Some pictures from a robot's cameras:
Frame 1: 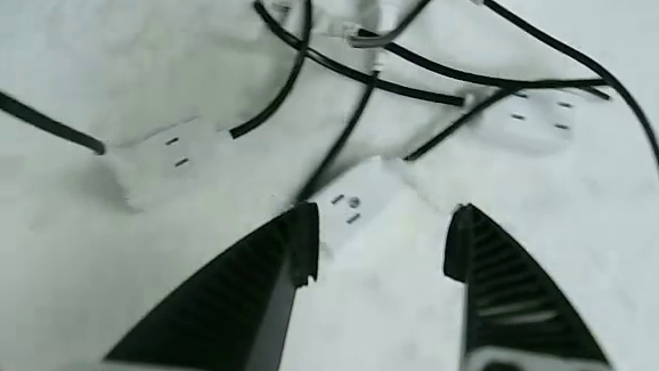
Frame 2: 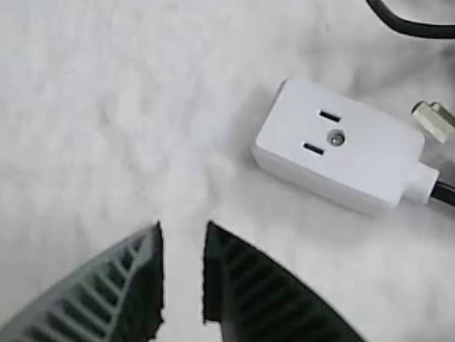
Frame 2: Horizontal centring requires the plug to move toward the left.
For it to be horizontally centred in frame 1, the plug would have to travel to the right.
